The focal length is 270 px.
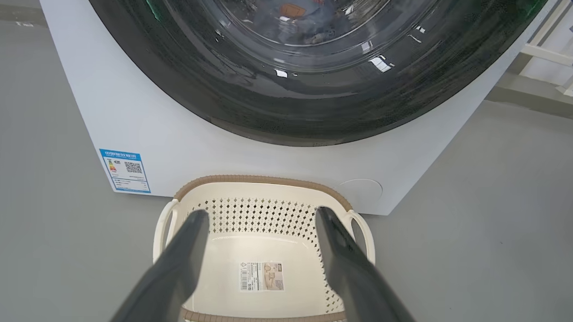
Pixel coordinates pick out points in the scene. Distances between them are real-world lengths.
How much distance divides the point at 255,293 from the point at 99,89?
1.228ft

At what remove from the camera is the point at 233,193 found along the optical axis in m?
0.441

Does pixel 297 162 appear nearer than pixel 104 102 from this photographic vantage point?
No

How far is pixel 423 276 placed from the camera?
519 millimetres

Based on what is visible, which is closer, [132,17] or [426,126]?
[132,17]

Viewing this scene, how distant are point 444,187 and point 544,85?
1145 mm

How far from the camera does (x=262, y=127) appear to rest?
0.355 meters

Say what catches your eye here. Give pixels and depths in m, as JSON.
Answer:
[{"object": "clothes", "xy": [298, 11], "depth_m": 0.391}, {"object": "blue energy sticker", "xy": [125, 169], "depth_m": 0.437}, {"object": "washing machine", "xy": [167, 131], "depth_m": 0.387}, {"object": "round filter cap", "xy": [361, 188], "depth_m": 0.518}]

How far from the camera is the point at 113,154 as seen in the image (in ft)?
1.356

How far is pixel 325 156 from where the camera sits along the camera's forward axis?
17.70 inches

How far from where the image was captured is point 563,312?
20.76 inches

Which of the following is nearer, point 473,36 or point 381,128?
point 473,36

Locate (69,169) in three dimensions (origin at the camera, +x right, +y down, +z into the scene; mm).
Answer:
(-438, 16, 507)

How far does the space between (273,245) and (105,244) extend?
28.9cm

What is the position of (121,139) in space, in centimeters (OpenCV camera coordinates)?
(-25.1, -3.3, 39.1)

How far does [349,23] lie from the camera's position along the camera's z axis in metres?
0.370

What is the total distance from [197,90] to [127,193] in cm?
31.8

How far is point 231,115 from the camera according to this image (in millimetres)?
339
